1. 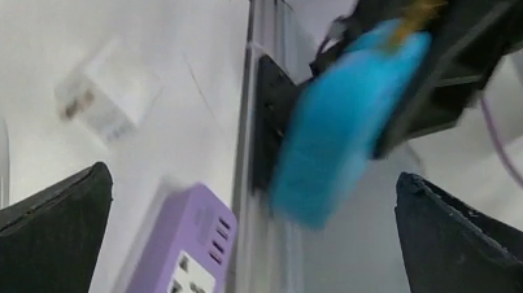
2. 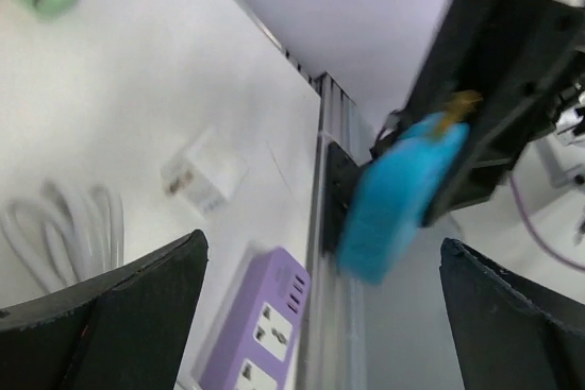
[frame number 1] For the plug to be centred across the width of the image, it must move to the left.
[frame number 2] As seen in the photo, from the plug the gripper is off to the left.
